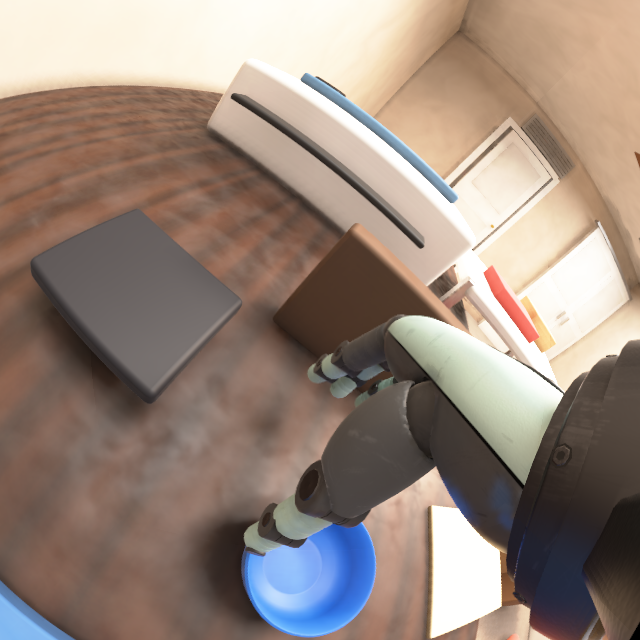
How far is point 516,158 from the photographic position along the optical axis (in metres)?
2.50

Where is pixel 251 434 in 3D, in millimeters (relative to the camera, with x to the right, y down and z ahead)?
(-53, 89, 212)

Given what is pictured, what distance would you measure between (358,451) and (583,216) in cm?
451.9

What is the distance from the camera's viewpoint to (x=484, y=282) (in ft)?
1.98

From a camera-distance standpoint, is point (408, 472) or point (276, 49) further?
point (276, 49)

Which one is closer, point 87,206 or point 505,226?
point 87,206

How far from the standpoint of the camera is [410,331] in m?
0.10

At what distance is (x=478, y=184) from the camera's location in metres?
2.84

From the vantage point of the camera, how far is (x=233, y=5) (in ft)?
1.45

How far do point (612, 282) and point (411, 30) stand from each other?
4.08 metres

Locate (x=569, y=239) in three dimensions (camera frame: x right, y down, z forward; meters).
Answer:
(3.358, -1.083, 2.833)

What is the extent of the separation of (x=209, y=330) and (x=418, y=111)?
376.1cm

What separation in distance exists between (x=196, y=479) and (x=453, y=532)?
0.29 meters

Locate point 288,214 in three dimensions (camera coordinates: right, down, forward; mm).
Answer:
(-52, -174, 461)

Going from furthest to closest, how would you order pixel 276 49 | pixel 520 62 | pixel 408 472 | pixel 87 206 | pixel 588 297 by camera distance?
pixel 588 297
pixel 520 62
pixel 276 49
pixel 87 206
pixel 408 472

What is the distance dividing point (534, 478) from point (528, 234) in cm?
419.7

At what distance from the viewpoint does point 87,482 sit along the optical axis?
11.8cm

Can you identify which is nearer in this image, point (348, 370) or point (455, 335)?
point (455, 335)

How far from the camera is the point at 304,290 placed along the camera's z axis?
0.26 meters

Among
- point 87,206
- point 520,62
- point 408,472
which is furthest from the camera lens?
point 520,62

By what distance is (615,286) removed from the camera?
2669mm

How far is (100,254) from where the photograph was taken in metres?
0.16

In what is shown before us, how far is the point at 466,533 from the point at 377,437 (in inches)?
13.58
